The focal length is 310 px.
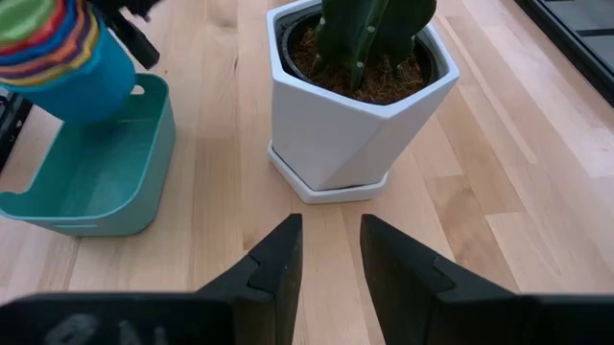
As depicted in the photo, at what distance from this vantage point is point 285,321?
0.07m

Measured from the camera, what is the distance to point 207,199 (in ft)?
0.98

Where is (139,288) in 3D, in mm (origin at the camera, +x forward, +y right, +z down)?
(252, -136, 97)

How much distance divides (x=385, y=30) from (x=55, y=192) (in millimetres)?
308

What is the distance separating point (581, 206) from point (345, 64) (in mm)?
299

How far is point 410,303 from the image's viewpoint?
0.07m

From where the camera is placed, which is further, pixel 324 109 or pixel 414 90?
pixel 414 90

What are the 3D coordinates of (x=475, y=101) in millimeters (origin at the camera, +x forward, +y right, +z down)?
(395, 217, -90)

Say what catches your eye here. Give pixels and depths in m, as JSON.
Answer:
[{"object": "basket", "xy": [97, 167], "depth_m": 0.310}]

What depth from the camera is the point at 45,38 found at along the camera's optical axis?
8.00 inches

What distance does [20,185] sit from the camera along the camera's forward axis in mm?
298

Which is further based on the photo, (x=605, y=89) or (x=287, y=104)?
(x=605, y=89)

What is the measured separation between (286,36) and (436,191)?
0.21 meters

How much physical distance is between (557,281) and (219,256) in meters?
0.30

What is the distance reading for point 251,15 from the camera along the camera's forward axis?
471 millimetres

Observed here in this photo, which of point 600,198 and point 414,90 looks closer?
point 414,90

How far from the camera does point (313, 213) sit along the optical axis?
298mm

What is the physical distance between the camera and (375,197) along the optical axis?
0.31 meters
